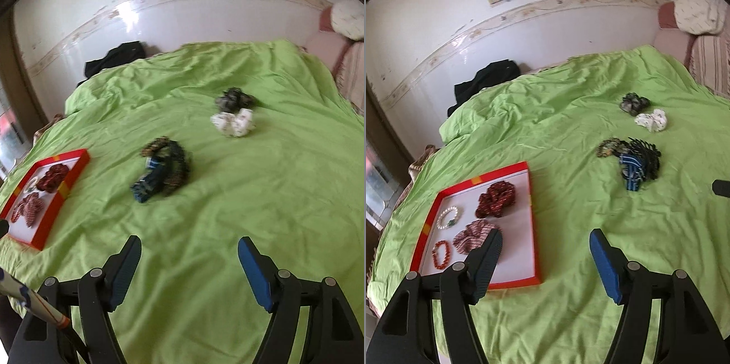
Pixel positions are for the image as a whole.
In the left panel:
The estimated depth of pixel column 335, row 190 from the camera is 18 centimetres.
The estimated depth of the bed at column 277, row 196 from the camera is 21 centimetres.
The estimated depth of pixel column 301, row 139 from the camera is 28 centimetres.
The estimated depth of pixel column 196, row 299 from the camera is 14 centimetres.
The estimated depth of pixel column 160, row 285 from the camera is 16 centimetres.
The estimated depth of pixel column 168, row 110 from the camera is 49 centimetres.
